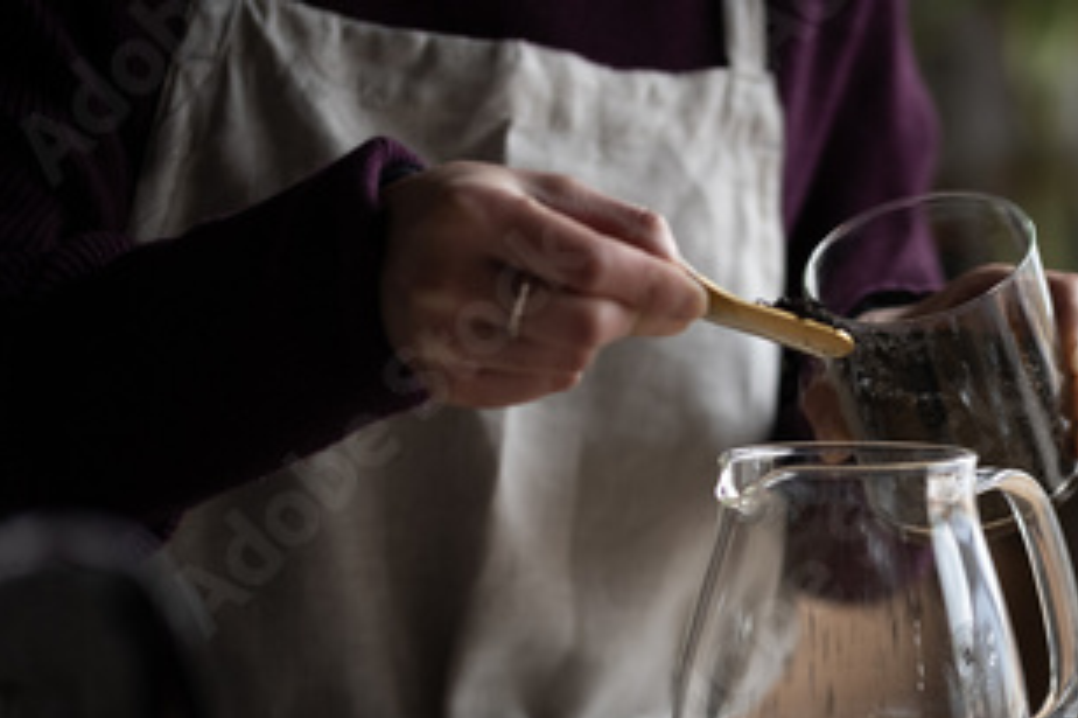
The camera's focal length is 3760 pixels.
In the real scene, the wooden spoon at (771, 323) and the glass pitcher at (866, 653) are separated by 12 centimetres, point to point.
